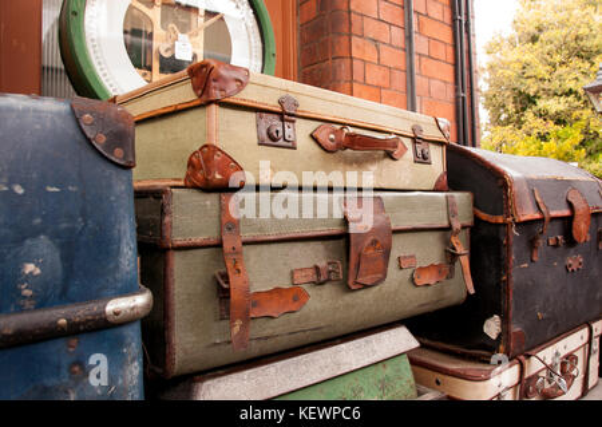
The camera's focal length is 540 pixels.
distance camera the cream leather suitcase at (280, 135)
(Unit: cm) 108.8 centimeters
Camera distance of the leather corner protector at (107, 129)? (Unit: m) 0.778 meters
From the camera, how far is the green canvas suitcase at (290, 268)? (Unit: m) 1.045 meters
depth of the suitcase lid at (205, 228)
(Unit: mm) 943 millimeters
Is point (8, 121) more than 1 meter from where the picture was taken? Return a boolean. false
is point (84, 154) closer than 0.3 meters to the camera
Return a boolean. false
